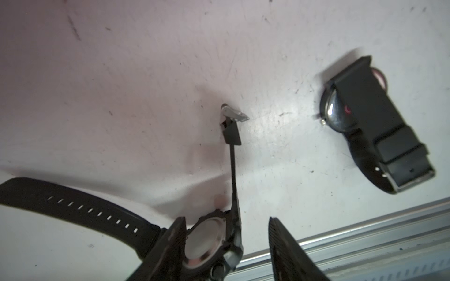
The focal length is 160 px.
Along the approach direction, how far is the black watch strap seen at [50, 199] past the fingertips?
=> approx. 0.5 inches
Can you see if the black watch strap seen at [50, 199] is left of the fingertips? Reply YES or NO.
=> YES
